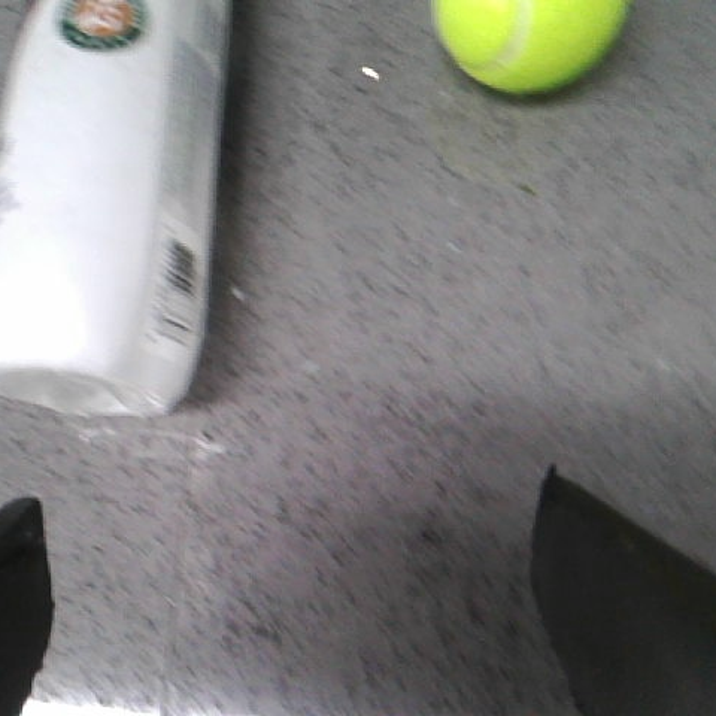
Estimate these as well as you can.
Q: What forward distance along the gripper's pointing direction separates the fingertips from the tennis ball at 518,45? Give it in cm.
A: about 18.2 centimeters
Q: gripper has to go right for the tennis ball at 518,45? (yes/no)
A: yes
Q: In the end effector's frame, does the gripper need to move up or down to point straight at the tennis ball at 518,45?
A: up
